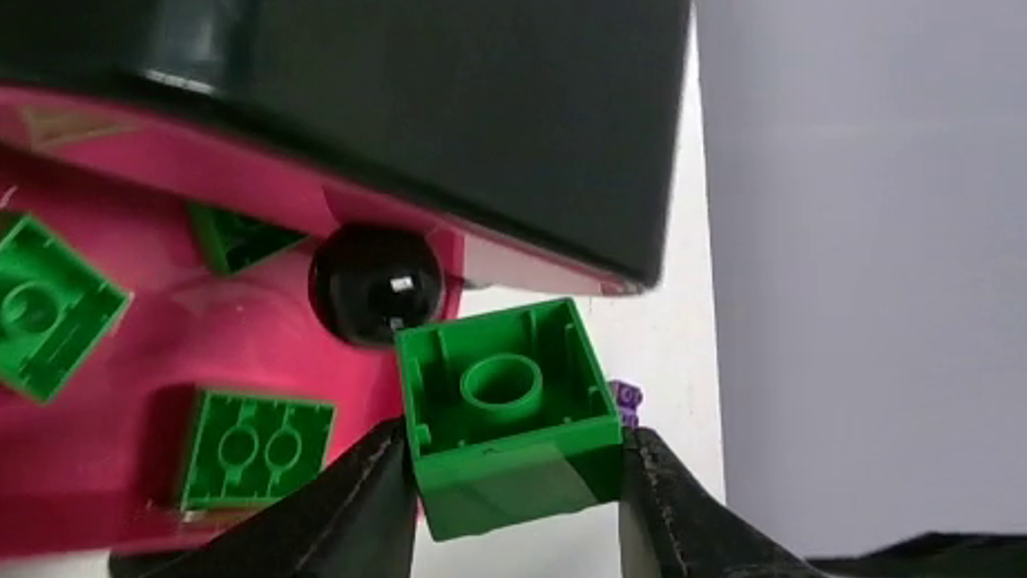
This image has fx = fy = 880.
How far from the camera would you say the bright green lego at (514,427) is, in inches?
5.5 inches.

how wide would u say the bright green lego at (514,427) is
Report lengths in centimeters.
3.2 centimeters.

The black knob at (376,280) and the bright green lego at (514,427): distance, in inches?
2.7 inches.

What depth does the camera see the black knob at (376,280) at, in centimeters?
19.3 centimeters.

